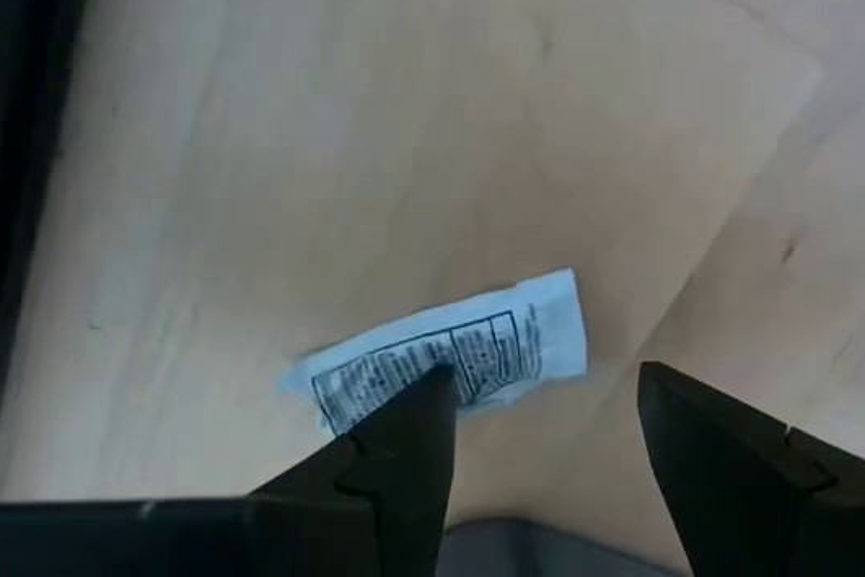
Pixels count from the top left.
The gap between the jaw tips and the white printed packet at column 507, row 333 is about 0.016 m.
